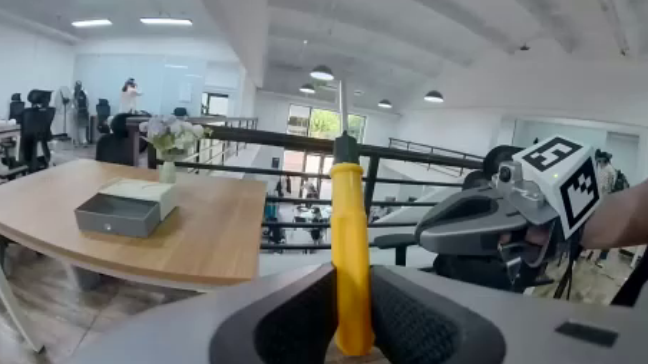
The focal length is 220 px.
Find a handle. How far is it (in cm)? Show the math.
Location: (350, 252)
Opposite edges: (331, 260), (367, 258)
Size in pixels = √((367 − 331)² + (260 − 258)²) = 36 px
Physical size ≈ 1.9 cm
Distance from the camera = focal length × physical size ÷ size in pixels = 220 × 1.9 ÷ 36 = 11.6 cm
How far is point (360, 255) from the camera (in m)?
0.109
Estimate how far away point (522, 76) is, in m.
3.938
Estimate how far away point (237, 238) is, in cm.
55.9
